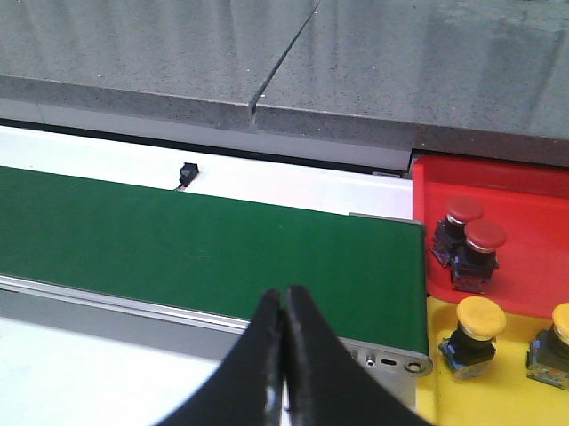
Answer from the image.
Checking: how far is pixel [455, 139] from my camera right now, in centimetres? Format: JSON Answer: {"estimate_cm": 56.1}
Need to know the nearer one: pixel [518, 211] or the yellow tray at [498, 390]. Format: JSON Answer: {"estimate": "yellow tray at [498, 390]"}
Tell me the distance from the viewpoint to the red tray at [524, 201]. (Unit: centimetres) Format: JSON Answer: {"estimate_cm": 57.9}
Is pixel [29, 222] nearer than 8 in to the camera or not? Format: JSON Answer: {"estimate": false}
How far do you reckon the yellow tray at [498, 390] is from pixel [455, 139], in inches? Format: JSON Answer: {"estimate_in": 11.9}
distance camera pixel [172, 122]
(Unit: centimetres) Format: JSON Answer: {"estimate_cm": 65.4}
